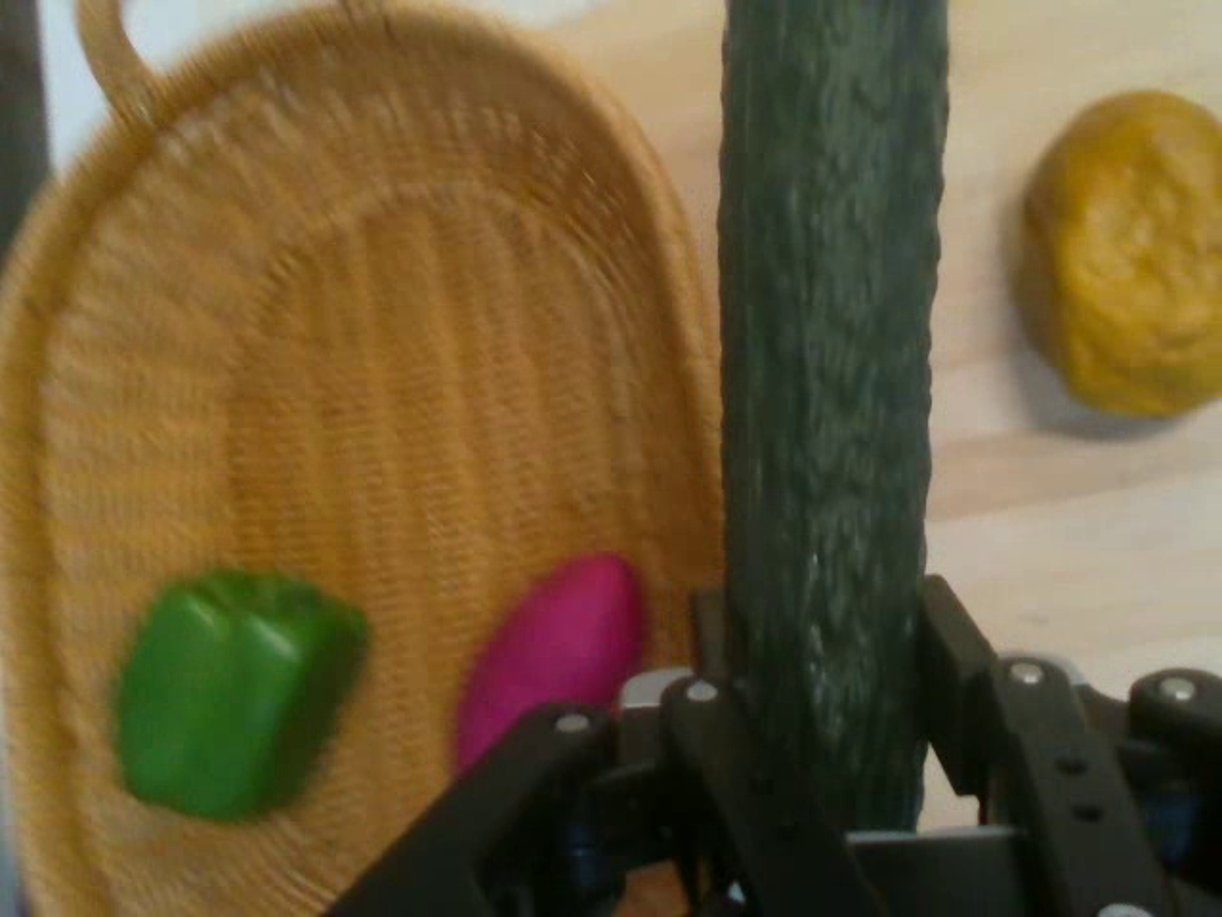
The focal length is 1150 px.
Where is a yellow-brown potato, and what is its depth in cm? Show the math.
Location: (1129, 251)
Edge pixels: (1115, 94), (1115, 413)
Span in pixels = 413 - 94 = 319 px
Actual span: about 9.0 cm
Distance = focal length * actual span / span in pixels = 1150 * 9.0 / 319 = 32.4 cm
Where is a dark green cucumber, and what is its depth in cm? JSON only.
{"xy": [835, 363], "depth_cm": 15.2}
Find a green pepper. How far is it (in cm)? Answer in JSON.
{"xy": [235, 690], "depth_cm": 35.7}
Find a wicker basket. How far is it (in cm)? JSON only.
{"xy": [382, 308], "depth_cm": 42.3}
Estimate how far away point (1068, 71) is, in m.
0.363
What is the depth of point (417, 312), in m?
0.419
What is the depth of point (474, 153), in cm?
41.1
